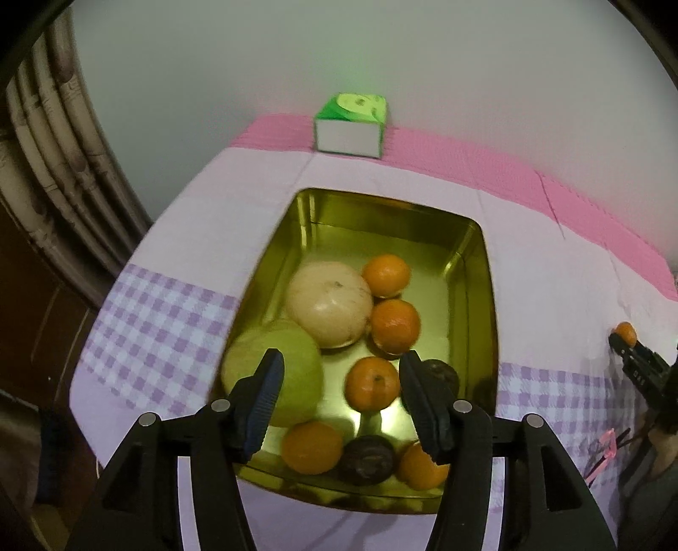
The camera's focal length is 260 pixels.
need distance the mandarin at 373,389 to pixel 418,502
In inches, please. Just the number.
=> 4.0
Distance from camera to the mandarin at 373,389: does it exceed 8 inches? Yes or no?
=> no
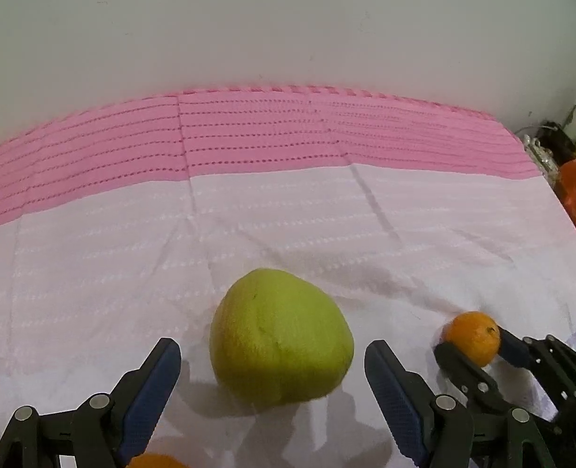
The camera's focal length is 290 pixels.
need distance pixel 362,378 to the green fruit at 280,337
In inches, please. Just the number.
=> 3.4
Distance from camera to pixel 362,378: does it exceed 7.6 inches? Yes or no?
=> no
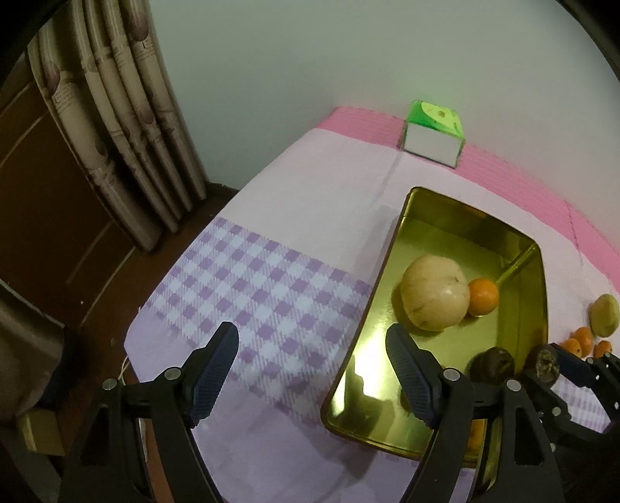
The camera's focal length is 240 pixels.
need distance pixel 420,129 to the checked cloth at 247,278
In inches, please. Just the number.
=> 12.9
Distance from camera to pixel 148,144: does it exceed 40 inches? Yes or no?
=> no
